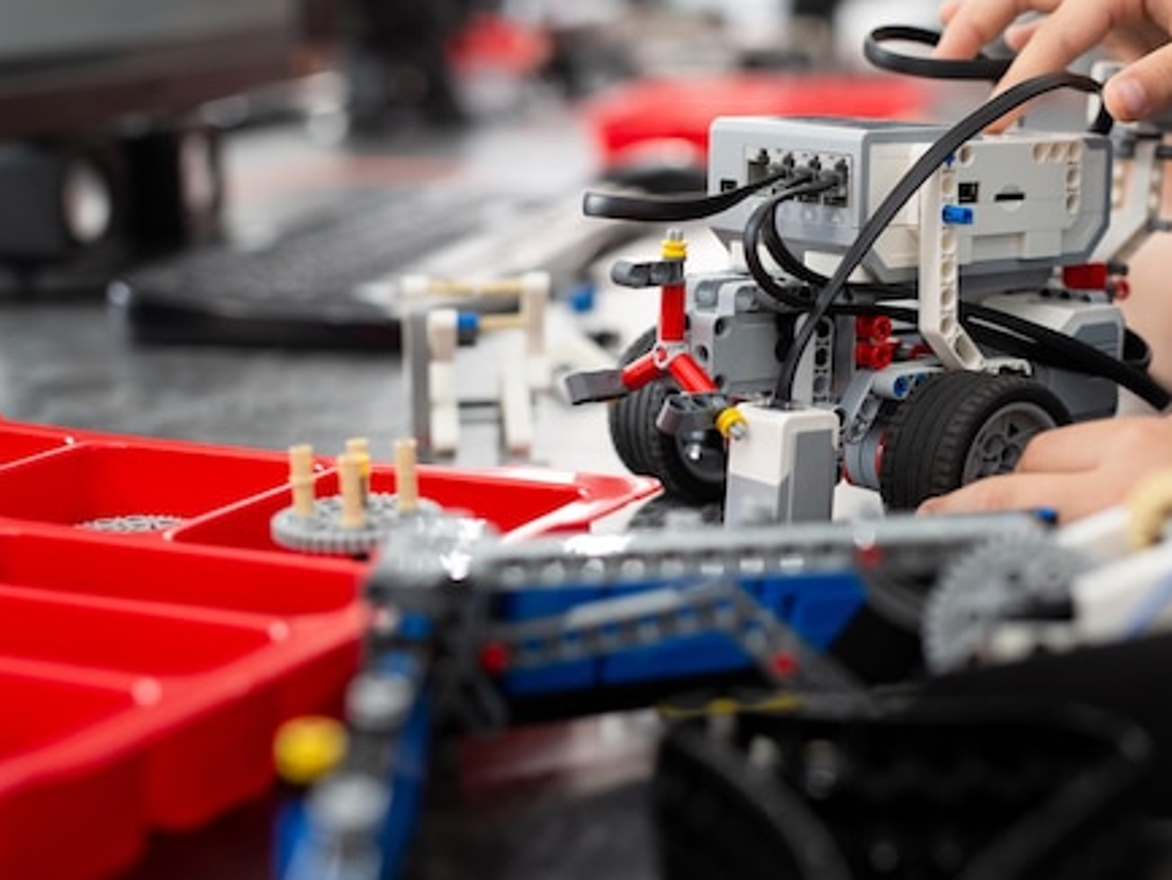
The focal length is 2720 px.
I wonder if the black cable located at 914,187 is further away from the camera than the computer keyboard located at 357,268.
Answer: No
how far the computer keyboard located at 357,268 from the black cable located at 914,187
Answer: 58.5 cm
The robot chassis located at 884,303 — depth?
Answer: 103.8 cm
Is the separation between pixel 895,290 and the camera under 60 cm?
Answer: No
